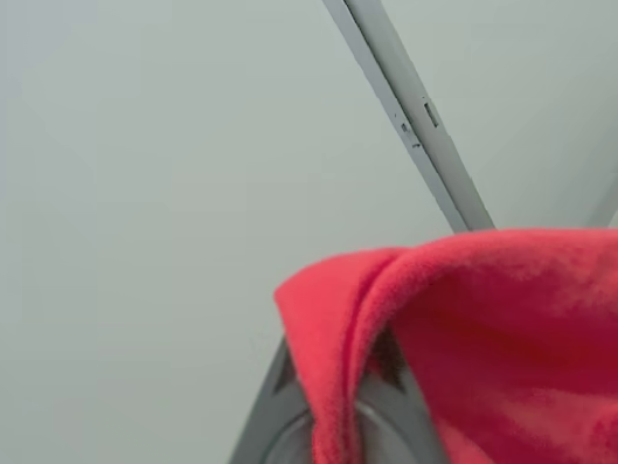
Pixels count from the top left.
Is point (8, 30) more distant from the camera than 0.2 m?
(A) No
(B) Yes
B
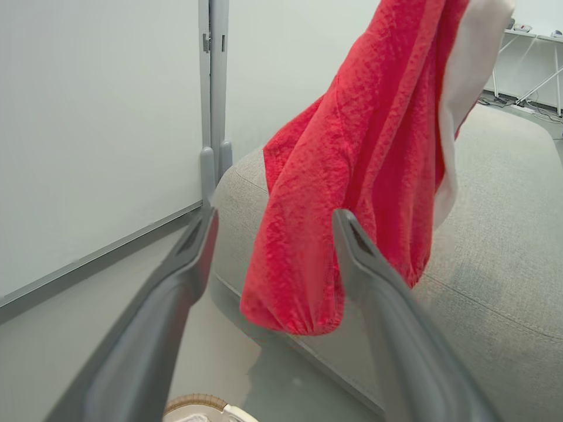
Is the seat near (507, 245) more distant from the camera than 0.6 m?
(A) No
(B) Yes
A
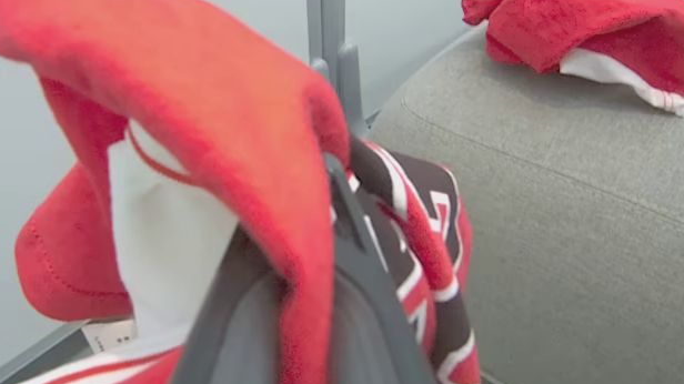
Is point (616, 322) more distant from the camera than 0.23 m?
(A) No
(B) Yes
B
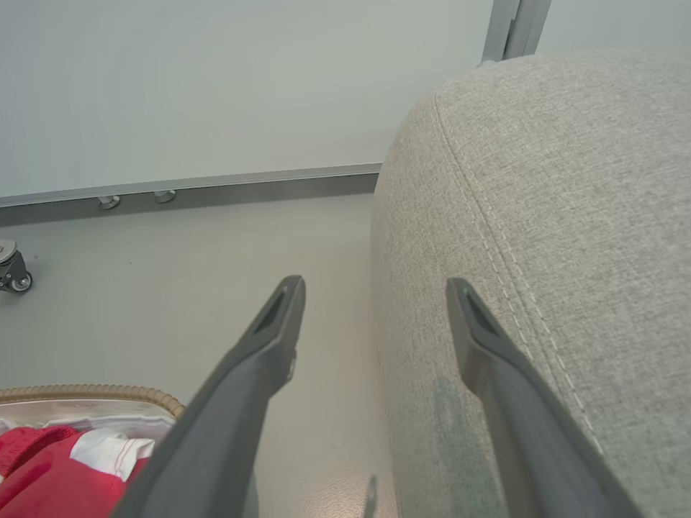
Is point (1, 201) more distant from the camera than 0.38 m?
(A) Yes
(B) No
A
